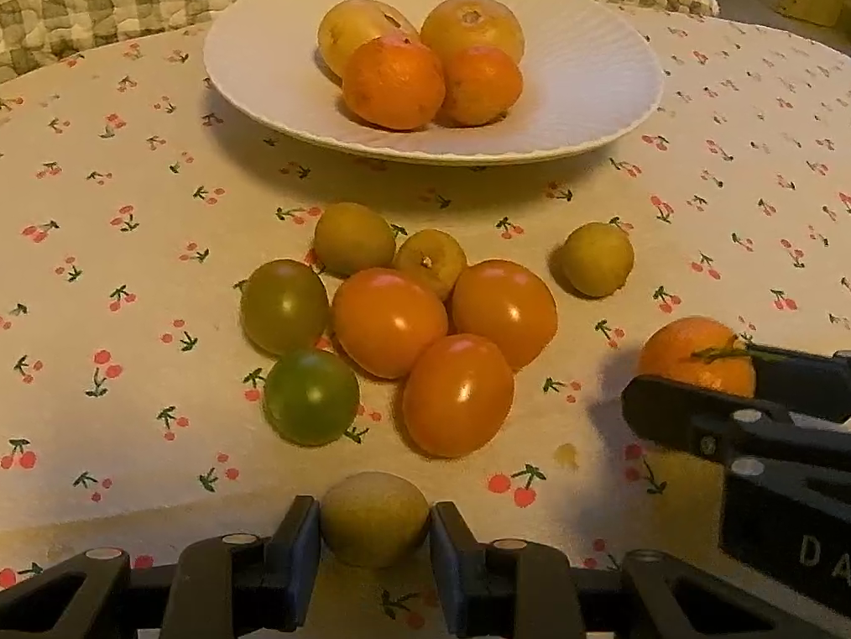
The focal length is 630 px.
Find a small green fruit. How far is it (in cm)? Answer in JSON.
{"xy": [375, 519], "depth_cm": 14.2}
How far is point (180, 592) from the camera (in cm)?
8.4
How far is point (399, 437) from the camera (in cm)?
18.8
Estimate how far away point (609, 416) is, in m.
0.191
